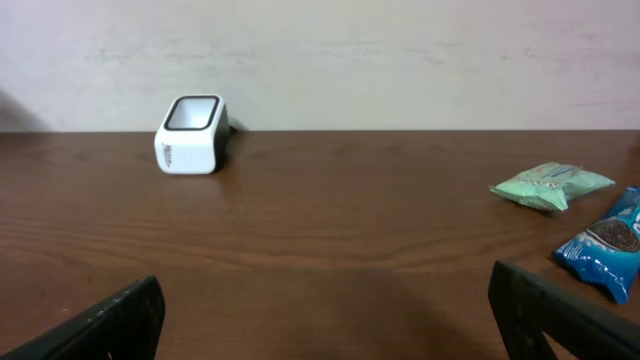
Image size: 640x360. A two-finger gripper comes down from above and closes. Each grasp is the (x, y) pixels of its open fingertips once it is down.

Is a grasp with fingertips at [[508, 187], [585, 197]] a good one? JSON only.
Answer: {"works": false, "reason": "too_narrow"}

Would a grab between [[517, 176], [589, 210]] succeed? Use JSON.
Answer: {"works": true}

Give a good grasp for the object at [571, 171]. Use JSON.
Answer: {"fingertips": [[502, 179], [573, 214]]}

